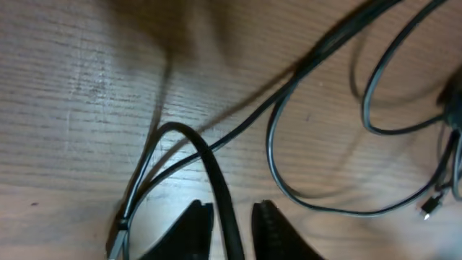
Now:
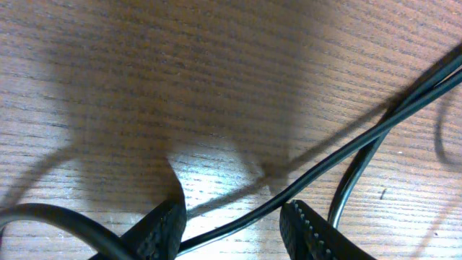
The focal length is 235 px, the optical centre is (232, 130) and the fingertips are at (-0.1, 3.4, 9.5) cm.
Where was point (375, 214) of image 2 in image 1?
[303, 133]
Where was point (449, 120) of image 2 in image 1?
[360, 61]
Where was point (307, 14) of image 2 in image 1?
out of view
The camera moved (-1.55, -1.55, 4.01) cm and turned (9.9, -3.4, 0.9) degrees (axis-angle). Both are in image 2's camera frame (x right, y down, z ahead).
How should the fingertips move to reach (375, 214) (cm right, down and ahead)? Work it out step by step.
Match in image 1: (303, 133)
Lens distortion: small
Without the rotation = (303, 133) rotated by (-9.9, 3.4, -0.9) degrees = (320, 173)
Parallax in x = 320 − 375 = -55 px
Pixels from centre = 320 − 232 = 88 px
Depth = (focal length × move right − pixels from centre × move ahead) ÷ parallax = (235 × (-1.55) − 88 × 4.01) ÷ (-55) = (-364.25 − 352.88) ÷ (-55) = -717.13 ÷ (-55) = 13.0 cm
Right of the camera = (x − centre x) × depth ÷ focal length = (375 − 232) × 13.0 ÷ 235 = 7.9 cm
Down from the camera = (y − centre y) × depth ÷ focal length = (214 − 130) × 13.0 ÷ 235 = 4.6 cm
From the fingertips = (right, down, depth) − fingertips = (7.9, 4.6, 13.0) − (-0.1, 3.4, 9.5) = (8.0, 1.2, 3.5) cm
Between the fingers? no
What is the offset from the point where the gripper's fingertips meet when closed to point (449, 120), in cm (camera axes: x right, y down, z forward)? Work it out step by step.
Match in image 1: (360, 61)
Lens distortion: small
Without the rotation = (360, 61) rotated by (-9.9, 3.4, -0.9) degrees = (373, 100)
Parallax in x = 373 − 449 = -76 px
Pixels from centre = 373 − 232 = 141 px
Depth = (focal length × move right − pixels from centre × move ahead) ÷ parallax = (235 × (-1.55) − 141 × 4.01) ÷ (-76) = (-364.25 − 565.41) ÷ (-76) = -929.66 ÷ (-76) = 12.2 cm
Right of the camera ≈ 11.4 cm
Down from the camera ≈ -0.6 cm
From the fingertips = (right, down, depth) − fingertips = (11.4, -0.6, 12.2) − (-0.1, 3.4, 9.5) = (11.5, -4.0, 2.7) cm
Between the fingers? no
